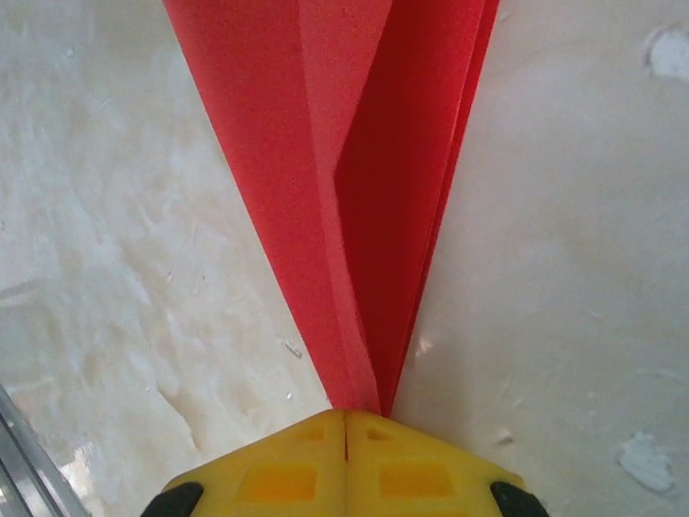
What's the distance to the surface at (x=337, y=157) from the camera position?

Roughly 8.9 cm from the viewpoint.

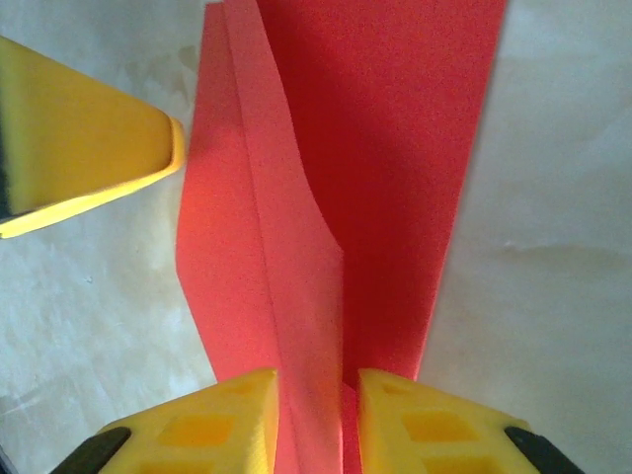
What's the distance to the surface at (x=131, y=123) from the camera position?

Roughly 9.5 cm from the viewpoint.

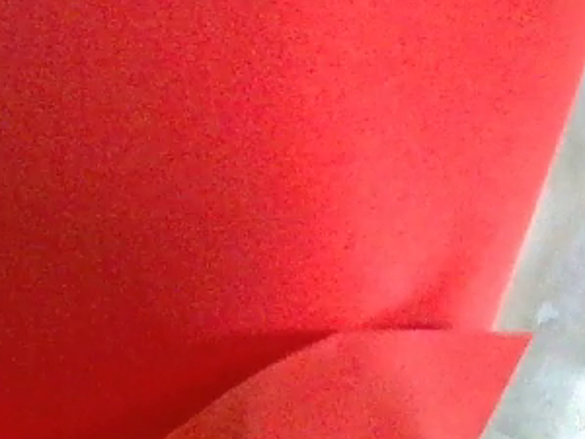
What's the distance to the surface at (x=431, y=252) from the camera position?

Roughly 10.5 cm from the viewpoint.

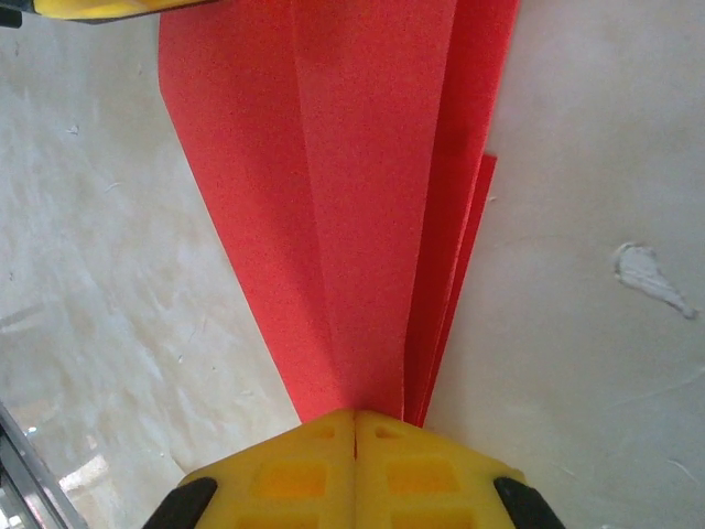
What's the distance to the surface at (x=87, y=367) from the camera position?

Roughly 17.8 cm from the viewpoint.

